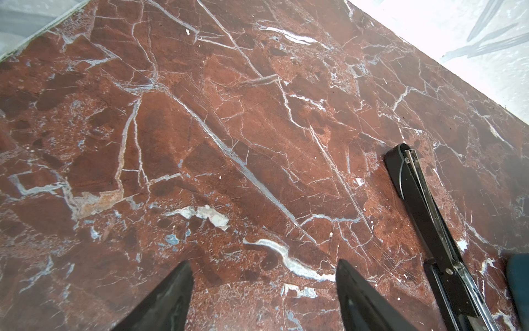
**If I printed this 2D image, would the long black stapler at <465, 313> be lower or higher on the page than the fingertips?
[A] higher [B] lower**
B

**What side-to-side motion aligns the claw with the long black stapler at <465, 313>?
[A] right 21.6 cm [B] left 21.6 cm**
A

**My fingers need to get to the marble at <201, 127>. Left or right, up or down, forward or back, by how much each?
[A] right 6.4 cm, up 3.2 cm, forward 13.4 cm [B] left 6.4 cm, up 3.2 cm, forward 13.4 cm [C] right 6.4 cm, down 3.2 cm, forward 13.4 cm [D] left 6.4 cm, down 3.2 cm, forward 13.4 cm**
B

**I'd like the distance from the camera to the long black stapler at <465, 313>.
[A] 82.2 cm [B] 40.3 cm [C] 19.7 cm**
C

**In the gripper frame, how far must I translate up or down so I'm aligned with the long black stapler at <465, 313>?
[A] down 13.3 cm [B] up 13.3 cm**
A

